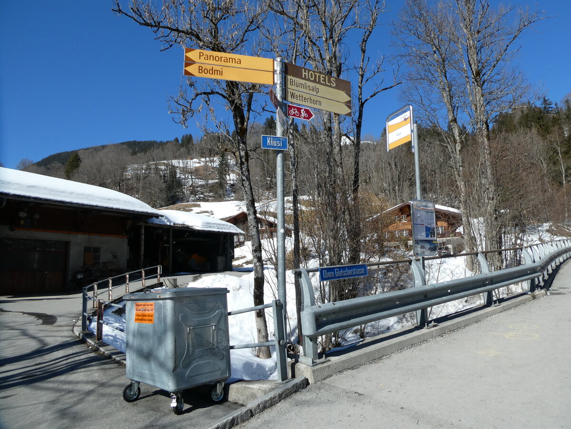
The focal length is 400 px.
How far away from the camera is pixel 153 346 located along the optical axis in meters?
4.31

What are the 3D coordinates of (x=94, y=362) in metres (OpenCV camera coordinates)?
(-3.22, 2.50, 6.70)

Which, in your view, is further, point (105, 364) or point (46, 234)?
point (46, 234)

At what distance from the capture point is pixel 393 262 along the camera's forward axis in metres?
5.79

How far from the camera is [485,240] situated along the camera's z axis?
14281mm

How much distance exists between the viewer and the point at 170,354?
4117mm

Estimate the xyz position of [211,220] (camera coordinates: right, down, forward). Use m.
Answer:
(-5.23, 0.42, 27.89)

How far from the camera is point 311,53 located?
12.1 m

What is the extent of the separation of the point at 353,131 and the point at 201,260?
1941 cm

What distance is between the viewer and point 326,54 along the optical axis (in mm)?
12086

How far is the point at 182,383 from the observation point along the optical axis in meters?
4.12

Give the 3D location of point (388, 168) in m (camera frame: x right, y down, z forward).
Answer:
(12.25, -5.44, 46.97)

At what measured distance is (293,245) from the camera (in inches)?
375

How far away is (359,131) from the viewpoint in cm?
1288

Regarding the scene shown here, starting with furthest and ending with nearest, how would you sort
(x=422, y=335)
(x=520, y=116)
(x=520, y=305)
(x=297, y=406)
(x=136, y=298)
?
(x=520, y=116) > (x=520, y=305) > (x=422, y=335) > (x=136, y=298) > (x=297, y=406)

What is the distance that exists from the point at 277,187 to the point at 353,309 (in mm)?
1946

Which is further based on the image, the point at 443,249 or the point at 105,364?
the point at 443,249

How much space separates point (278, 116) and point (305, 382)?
365 centimetres

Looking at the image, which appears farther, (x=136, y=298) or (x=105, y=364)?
(x=105, y=364)

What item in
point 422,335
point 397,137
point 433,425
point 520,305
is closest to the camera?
point 433,425

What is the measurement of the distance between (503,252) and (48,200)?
1856cm

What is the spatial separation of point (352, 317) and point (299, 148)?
6.29 m

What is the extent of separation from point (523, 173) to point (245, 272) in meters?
16.9
